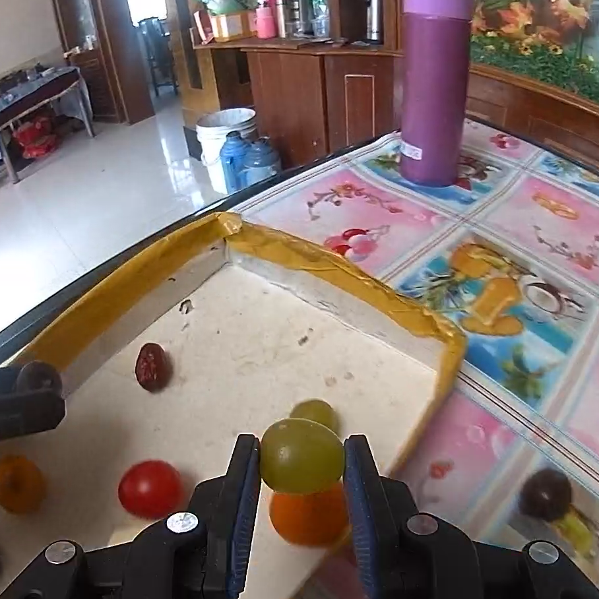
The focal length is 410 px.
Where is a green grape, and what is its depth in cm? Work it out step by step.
Pixel: (301, 456)
Endpoints: (302, 419), (302, 493)
Size in pixels = 493 - 419 = 74 px
Actual size ≈ 2.2 cm
Distance = focal length · actual size / size in pixels = 410 · 2.2 / 74 = 12.2 cm
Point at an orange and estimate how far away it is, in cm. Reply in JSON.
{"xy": [20, 489], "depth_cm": 16.4}
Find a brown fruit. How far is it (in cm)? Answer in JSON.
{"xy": [152, 367], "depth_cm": 22.2}
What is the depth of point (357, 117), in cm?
126.7
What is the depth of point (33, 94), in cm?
227.4
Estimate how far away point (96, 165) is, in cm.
244.9
